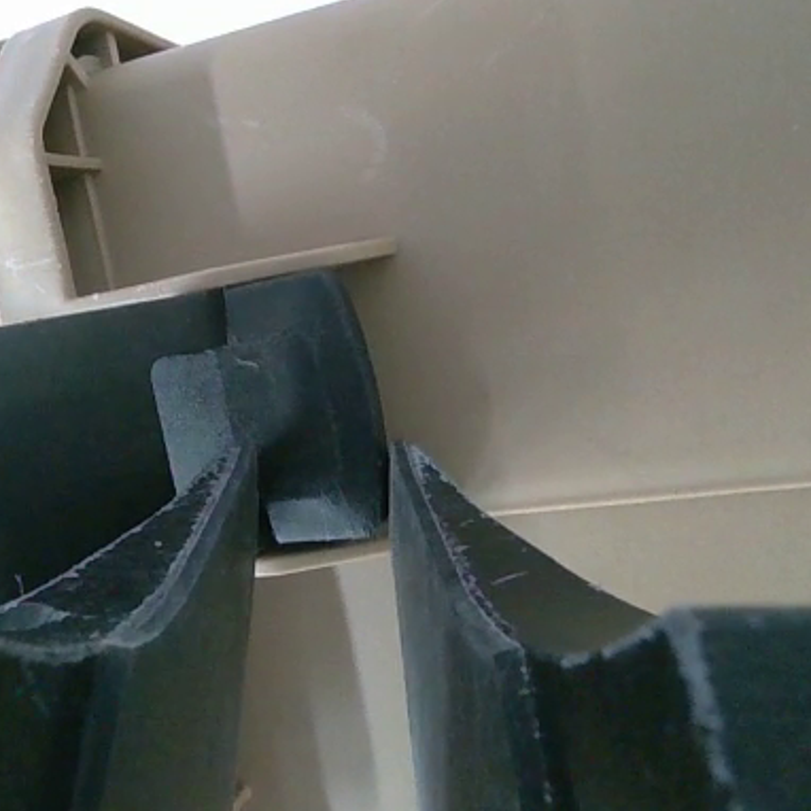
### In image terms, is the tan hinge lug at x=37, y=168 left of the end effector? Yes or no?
yes

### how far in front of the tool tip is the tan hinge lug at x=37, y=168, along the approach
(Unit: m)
0.052 m

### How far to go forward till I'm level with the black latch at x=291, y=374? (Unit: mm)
10 mm

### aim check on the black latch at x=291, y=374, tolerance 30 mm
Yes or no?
yes

